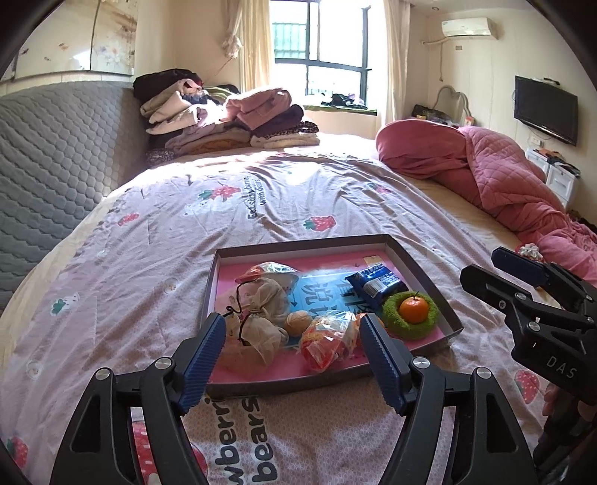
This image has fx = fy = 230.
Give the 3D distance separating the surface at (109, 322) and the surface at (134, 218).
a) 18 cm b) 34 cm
b
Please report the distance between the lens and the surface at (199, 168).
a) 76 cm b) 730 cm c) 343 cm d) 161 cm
a
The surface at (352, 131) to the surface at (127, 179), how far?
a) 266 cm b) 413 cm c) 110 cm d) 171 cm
a
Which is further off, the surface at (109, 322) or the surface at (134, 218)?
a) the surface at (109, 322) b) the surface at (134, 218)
b
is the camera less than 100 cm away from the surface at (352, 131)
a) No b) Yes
a
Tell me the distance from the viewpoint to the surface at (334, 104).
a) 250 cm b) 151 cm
a
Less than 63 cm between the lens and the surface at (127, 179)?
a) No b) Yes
a
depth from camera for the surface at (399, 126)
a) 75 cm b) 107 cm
a
